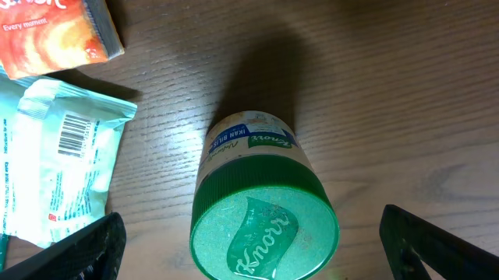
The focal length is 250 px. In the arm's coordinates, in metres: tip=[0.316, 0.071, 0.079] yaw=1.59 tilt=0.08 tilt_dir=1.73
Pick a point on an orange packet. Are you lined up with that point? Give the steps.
Orange packet: pixel (58, 32)
Spot straight below the gripper: (245, 217)
Error right in the image ≈ -0.082 m
Error up in the image ≈ 0.069 m
Image right, in the arm's axes = (cos(yaw), sin(yaw)) = (cos(1.59), sin(1.59)) = (-0.019, 1.000)
Image up, in the arm's axes = (-sin(yaw), cos(yaw)) = (-1.000, -0.019)
Move = error right × image right + error up × image up = -0.082 × (-0.019, 1.000) + 0.069 × (-1.000, -0.019) = (-0.067, -0.083) m
New position = tip + move = (0.316, 0.071) + (-0.067, -0.083) = (0.249, -0.012) m
Distance to move = √((-0.067)² + (-0.083)²) = 0.107 m
Lined up (within 0.02 m)? 0.107 ≥ 0.02, so no
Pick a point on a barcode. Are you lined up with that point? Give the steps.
Barcode: pixel (75, 129)
Spot straight below the gripper: (245, 217)
Error right in the image ≈ -0.093 m
Error up in the image ≈ 0.018 m
Image right, in the arm's axes = (cos(yaw), sin(yaw)) = (cos(1.59), sin(1.59)) = (-0.019, 1.000)
Image up, in the arm's axes = (-sin(yaw), cos(yaw)) = (-1.000, -0.019)
Move = error right × image right + error up × image up = -0.093 × (-0.019, 1.000) + 0.018 × (-1.000, -0.019) = (-0.016, -0.093) m
New position = tip + move = (0.316, 0.071) + (-0.016, -0.093) = (0.300, -0.022) m
Distance to move = √((-0.016)² + (-0.093)²) = 0.094 m
Lined up (within 0.02 m)? 0.094 ≥ 0.02, so no
